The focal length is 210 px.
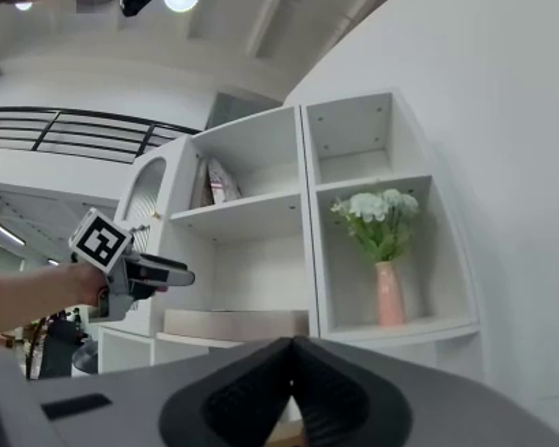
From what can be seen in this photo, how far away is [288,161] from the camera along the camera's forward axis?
794mm

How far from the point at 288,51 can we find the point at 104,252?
5131 mm

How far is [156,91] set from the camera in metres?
2.829

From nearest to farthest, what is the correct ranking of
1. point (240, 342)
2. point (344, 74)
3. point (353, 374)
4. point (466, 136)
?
point (353, 374)
point (240, 342)
point (466, 136)
point (344, 74)

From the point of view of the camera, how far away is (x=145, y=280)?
270 mm

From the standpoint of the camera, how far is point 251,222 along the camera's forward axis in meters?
0.582

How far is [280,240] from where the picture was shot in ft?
2.201

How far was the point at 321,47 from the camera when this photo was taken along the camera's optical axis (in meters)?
3.582

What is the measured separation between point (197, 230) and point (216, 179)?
178 millimetres

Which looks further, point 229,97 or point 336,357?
point 229,97

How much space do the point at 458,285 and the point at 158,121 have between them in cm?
332.5

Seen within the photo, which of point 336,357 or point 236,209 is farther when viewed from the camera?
point 236,209

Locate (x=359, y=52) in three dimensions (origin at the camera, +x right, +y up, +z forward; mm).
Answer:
(495, 1119, 1057)

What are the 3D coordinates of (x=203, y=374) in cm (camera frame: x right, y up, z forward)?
(-3.0, -5.7, 6.6)

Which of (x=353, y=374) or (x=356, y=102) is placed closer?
(x=353, y=374)

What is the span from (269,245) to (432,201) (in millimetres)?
488

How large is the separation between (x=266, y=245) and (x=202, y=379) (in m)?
0.618

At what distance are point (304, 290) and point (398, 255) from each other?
0.293 metres

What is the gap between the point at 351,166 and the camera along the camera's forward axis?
0.705m

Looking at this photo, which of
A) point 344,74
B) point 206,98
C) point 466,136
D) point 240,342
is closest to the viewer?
point 240,342

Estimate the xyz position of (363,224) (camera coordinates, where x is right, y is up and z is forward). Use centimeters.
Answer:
(16.6, -0.1, 38.6)

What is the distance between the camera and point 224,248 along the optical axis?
0.734m

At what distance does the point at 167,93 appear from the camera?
9.563ft
